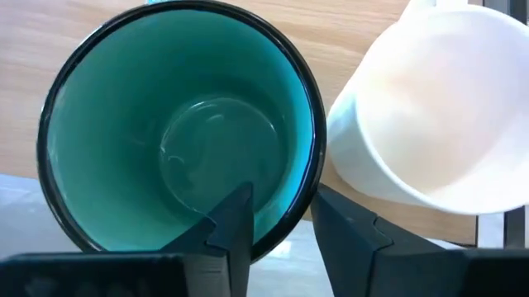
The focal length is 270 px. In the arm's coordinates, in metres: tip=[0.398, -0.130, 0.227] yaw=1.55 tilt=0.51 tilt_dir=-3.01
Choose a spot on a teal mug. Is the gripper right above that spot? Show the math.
Teal mug: pixel (183, 131)
Spot straight below the gripper: (289, 194)
Gap right in the image ≈ -0.062 m
Gap up in the image ≈ 0.035 m
Image right, in the arm's axes = (cos(yaw), sin(yaw)) = (cos(1.55), sin(1.55)) = (0.021, 1.000)
Image up, in the arm's axes = (-sin(yaw), cos(yaw)) = (-1.000, 0.021)
Move = gap right × image right + gap up × image up = -0.062 × (0.021, 1.000) + 0.035 × (-1.000, 0.021) = (-0.036, -0.061) m
Goal = tip + move = (0.398, -0.130) + (-0.036, -0.061) = (0.362, -0.191) m
Distance to move = √((-0.036)² + (-0.061)²) = 0.071 m
Lined up (within 0.02 m)? 0.071 ≥ 0.02, so no
